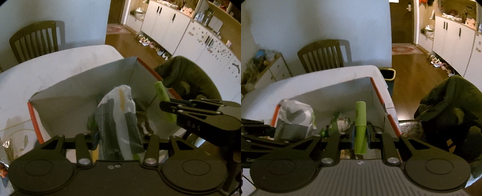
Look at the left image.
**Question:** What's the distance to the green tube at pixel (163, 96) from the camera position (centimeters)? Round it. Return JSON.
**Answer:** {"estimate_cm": 19}

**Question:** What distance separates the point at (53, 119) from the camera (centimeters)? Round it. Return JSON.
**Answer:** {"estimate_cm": 25}

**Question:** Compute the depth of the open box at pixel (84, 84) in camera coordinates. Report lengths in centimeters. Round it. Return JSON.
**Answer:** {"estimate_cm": 24}

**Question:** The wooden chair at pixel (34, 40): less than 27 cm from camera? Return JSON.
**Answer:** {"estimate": false}

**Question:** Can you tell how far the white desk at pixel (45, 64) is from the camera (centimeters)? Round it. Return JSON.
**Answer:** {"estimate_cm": 35}

